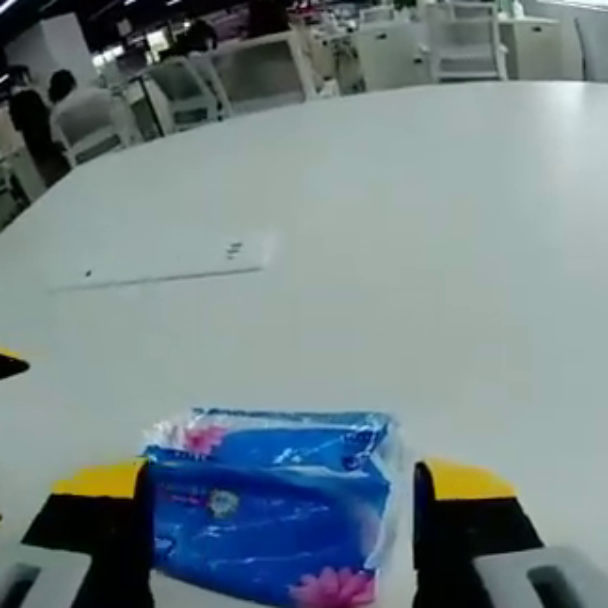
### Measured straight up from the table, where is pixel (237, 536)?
15 mm

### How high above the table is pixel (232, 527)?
16 mm

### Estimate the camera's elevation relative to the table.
196 mm

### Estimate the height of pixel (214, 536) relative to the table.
15 mm

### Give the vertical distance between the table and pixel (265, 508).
17 mm

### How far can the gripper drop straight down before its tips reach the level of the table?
75 mm

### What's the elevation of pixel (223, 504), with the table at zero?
16 mm

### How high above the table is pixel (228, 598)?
0 mm

